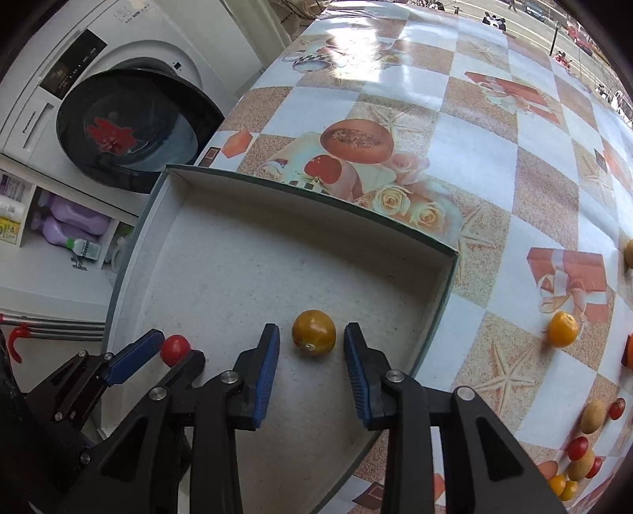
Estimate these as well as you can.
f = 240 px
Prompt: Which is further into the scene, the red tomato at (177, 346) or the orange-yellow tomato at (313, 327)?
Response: red tomato

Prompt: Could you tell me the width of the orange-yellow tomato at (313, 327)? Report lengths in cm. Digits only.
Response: 2.1

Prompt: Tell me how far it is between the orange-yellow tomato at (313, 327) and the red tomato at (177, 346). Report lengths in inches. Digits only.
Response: 3.8

